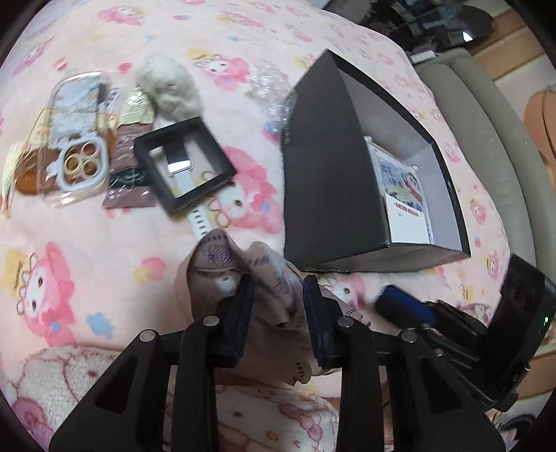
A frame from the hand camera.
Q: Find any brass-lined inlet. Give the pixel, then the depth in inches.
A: Brass-lined inlet not found.
